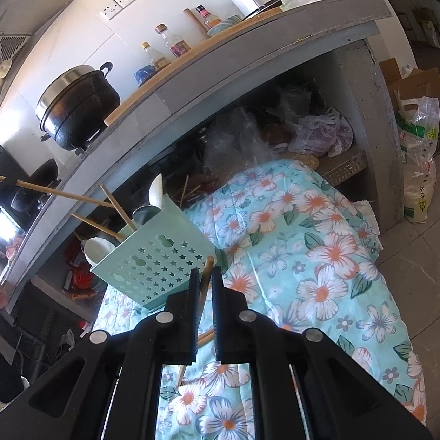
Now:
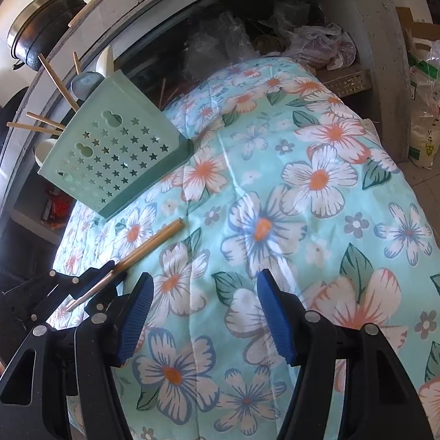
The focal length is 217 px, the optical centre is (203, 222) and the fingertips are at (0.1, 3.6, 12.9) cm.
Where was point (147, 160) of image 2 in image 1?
[191, 271]
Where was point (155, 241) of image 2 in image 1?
[206, 338]
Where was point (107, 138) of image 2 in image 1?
[159, 255]
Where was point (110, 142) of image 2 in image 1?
[162, 257]
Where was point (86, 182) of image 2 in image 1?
[135, 283]
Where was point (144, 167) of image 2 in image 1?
[188, 276]
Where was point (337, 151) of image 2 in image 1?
[335, 270]
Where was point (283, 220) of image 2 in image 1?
[298, 325]
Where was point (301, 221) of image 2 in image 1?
[310, 324]
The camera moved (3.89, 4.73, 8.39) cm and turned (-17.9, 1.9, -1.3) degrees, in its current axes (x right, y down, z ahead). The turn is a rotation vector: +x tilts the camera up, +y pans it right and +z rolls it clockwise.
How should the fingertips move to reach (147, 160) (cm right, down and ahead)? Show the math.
Match in image 1: (191, 271)
Lens distortion: too large to triangulate
Estimated depth ~ 25.2 cm
Right of the camera ~ -6.9 cm
Down from the camera ~ -7.7 cm
Offset = (right, down, depth) - fingertips = (-6.9, -7.7, 25.2) - (0.1, 3.6, 12.9) = (-7.0, -11.3, 12.3) cm
If I closed now, would that point be between the fingertips? no
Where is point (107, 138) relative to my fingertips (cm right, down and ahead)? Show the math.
Match in image 1: (159, 255)
Lens distortion: too large to triangulate
Estimated depth ~ 22.1 cm
Right of the camera ~ -11.2 cm
Down from the camera ~ -9.8 cm
Offset = (right, down, depth) - fingertips = (-11.2, -9.8, 22.1) - (0.1, 3.6, 12.9) = (-11.3, -13.4, 9.2) cm
If I closed now, would that point be between the fingertips? no
